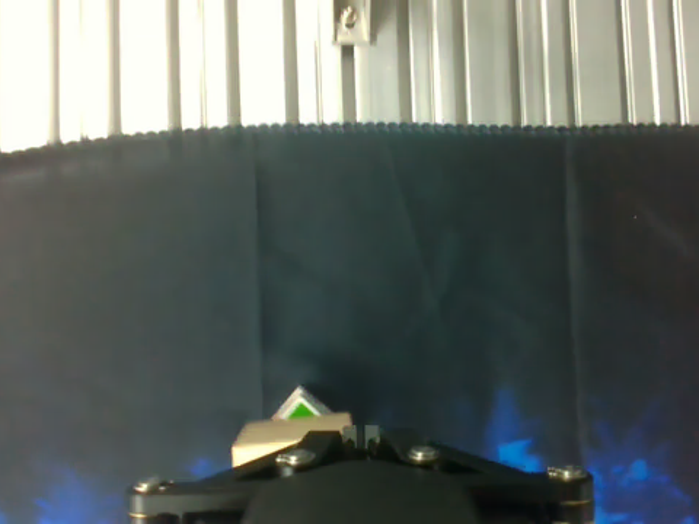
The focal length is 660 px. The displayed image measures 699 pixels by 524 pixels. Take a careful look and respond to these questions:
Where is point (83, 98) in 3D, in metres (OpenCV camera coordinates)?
(-0.178, -0.110, 0.449)

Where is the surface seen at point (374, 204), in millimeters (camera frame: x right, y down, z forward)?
(18, -40, 453)

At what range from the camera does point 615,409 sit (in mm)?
452

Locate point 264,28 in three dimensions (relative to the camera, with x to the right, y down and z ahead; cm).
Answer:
(-5.9, -16.1, 45.7)

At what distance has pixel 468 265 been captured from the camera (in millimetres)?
453

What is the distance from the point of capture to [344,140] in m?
0.454

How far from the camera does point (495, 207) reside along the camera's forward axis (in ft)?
1.496

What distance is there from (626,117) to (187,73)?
0.309m

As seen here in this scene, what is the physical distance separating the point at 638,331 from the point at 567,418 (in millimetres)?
79

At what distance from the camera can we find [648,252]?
0.458 m

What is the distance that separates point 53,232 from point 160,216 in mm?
70

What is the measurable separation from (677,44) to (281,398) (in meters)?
0.377

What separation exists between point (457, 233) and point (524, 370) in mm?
105

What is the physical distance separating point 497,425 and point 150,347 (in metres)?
0.239

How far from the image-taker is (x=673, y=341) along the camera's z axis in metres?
0.456

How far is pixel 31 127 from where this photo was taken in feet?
1.464

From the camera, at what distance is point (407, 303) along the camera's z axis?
45.1 centimetres

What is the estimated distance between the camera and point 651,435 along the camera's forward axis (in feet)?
1.482
